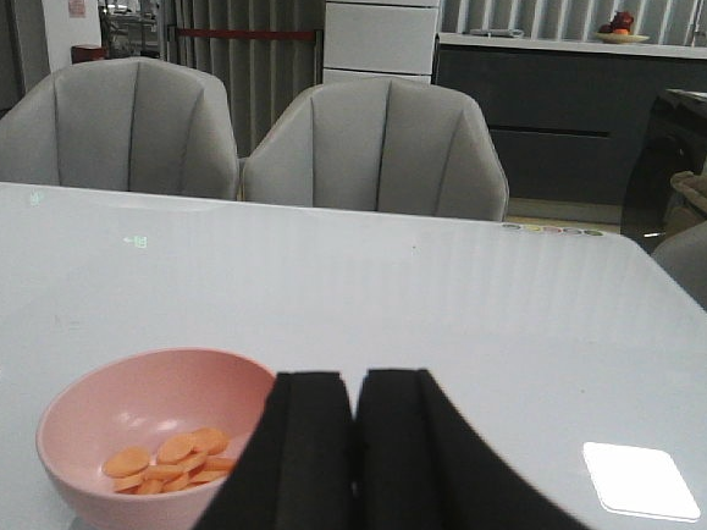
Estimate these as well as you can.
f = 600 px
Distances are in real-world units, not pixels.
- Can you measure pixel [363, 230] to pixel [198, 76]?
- 22.1 in.
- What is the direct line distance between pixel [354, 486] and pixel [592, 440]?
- 15.2 in.
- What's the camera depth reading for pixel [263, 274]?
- 25.8 in.
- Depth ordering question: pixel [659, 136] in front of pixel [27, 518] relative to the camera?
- No.
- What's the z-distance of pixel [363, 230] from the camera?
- 31.5 in.
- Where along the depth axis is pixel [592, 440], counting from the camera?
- 16.9 in.
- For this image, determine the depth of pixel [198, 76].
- 45.0 in.
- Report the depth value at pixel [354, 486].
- 3.7 in.
